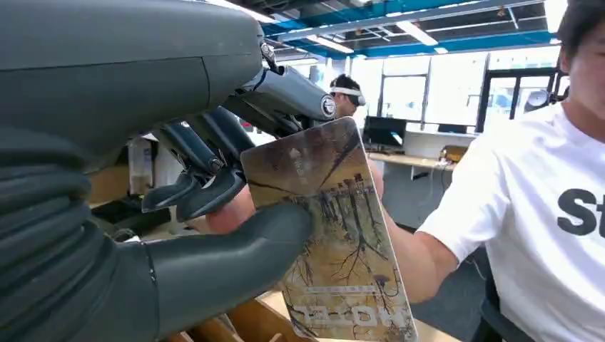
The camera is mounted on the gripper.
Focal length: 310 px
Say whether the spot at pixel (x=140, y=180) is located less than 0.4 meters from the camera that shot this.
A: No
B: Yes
A
